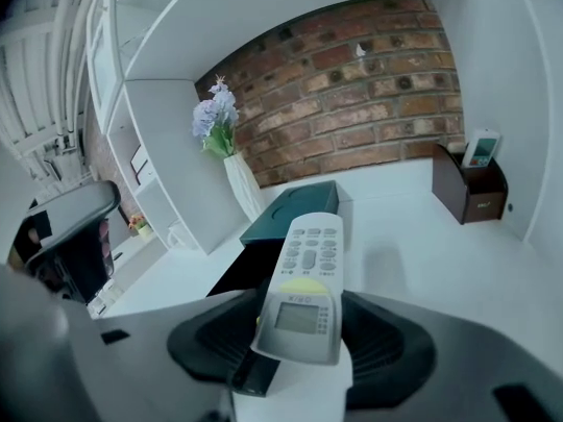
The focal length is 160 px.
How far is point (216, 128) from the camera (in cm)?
31.7
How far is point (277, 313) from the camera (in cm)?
8.6
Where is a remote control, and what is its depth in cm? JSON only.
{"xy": [299, 327], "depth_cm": 7.8}
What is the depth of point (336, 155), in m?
0.455
